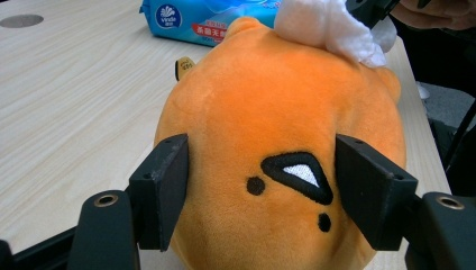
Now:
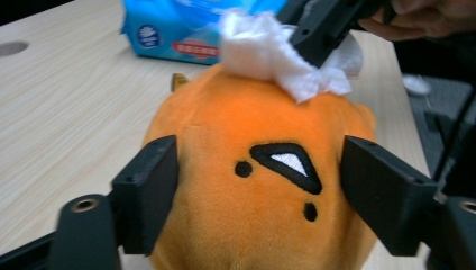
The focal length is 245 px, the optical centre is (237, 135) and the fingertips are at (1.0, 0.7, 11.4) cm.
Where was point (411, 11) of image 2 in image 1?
[443, 0]
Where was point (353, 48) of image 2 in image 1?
[388, 27]
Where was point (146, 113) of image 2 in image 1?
[166, 89]
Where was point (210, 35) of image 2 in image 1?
[230, 18]
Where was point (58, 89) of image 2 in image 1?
[76, 62]
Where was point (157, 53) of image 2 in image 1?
[175, 34]
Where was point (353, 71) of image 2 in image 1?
[385, 47]
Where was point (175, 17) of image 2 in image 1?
out of view
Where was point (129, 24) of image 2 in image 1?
[149, 3]
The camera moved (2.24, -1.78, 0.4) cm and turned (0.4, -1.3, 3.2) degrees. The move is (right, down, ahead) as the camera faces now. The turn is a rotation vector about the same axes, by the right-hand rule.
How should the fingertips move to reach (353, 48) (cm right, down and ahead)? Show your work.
In image 1: (388, 27)
Lens distortion: small
Without the rotation = (388, 27) rotated by (-0.4, 1.3, -3.2) degrees = (389, 19)
Shift in x = 389 - 353 = 36 px
Pixels from centre = 389 - 237 = 152 px
Depth = (focal length × move right - pixels from centre × move ahead) / shift = (245 × 2.24 - 152 × 0.4) / 36 = (548.8 - 60.8) / 36 = 488 / 36 = 13.6 cm
Right of the camera = (x - centre x) × depth / focal length = (353 - 237) × 13.6 / 245 = 6.4 cm
Down from the camera = (y - centre y) × depth / focal length = (48 - 135) × 13.6 / 245 = -4.8 cm
From the fingertips = (right, down, depth) - fingertips = (6.4, -4.8, 13.6) - (1.0, 0.7, 11.4) = (5.4, -5.5, 2.2) cm
Is that point where the fingertips would close? no
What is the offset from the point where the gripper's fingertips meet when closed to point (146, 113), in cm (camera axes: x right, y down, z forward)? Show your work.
In image 1: (166, 89)
Lens distortion: small
Without the rotation = (166, 89) rotated by (-0.4, 1.3, -3.2) degrees = (170, 95)
Shift in x = 170 - 146 = 24 px
Pixels from centre = 170 - 237 = -67 px
Depth = (focal length × move right - pixels from centre × move ahead) / shift = (245 × 2.24 - (-67) × 0.4) / 24 = (548.8 - (-26.8)) / 24 = 575.6 / 24 = 24.0 cm
Right of the camera = (x - centre x) × depth / focal length = (146 - 237) × 24.0 / 245 = -8.9 cm
Down from the camera = (y - centre y) × depth / focal length = (113 - 135) × 24.0 / 245 = -2.2 cm
From the fingertips = (right, down, depth) - fingertips = (-8.9, -2.2, 24.0) - (1.0, 0.7, 11.4) = (-9.9, -2.9, 12.6) cm
Is that point where the fingertips would close? no
